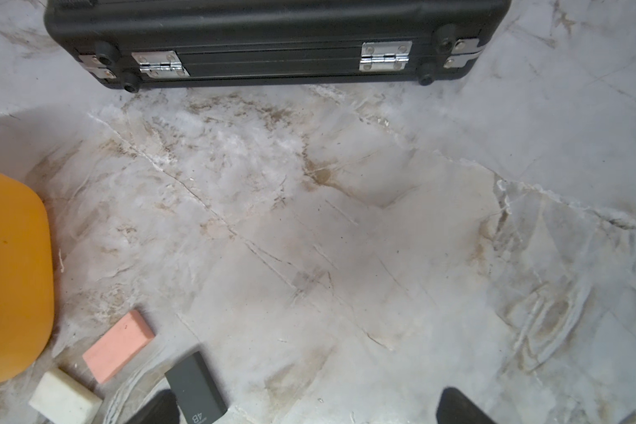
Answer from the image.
If the picture were mirrored horizontally, on which side of the dark eraser located at (192, 383) would the white eraser located at (64, 400) show up, left or right?
A: right
B: left
A
To crop this photo so the white eraser located at (64, 400) stays in but the dark eraser located at (192, 383) is cut off, which side should I trim from, left or right?
A: right
B: left
A
What sign is the pink eraser located at (130, 335)'s horizontal offset from centre if leftward counts as positive, positive or negative?
A: negative
B: positive
B
If the wrist turned the camera away from the pink eraser located at (130, 335), would it be turning right or left?
A: left
B: right
B
